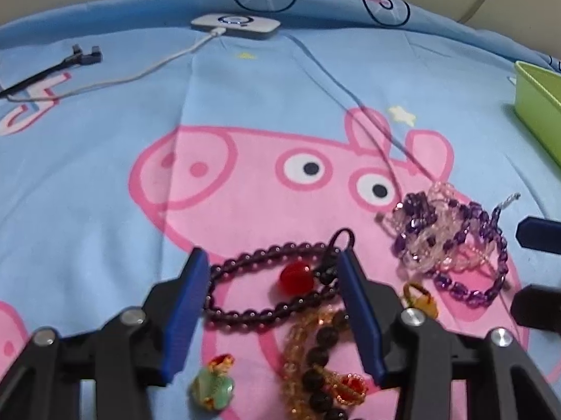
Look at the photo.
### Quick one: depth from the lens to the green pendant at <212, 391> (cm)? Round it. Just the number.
9

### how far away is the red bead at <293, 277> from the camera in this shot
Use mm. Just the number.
131

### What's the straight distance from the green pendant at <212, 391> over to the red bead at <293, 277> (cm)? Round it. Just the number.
6

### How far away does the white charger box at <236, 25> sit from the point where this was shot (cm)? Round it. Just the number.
31

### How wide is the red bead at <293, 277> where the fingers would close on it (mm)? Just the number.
16

